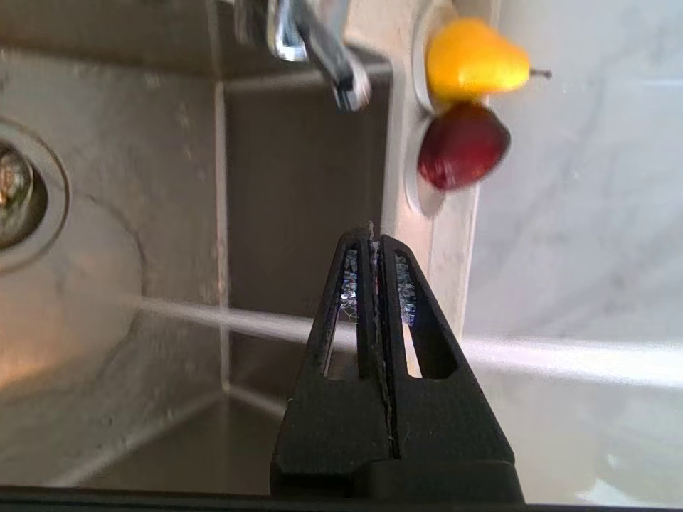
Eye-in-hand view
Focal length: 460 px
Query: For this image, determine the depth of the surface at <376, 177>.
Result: 441 mm.
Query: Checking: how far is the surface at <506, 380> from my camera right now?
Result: 543 mm.
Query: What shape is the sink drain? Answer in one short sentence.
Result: The sink drain is round.
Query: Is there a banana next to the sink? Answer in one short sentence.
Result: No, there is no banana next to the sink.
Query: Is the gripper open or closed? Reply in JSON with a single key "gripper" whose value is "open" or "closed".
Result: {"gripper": "closed"}
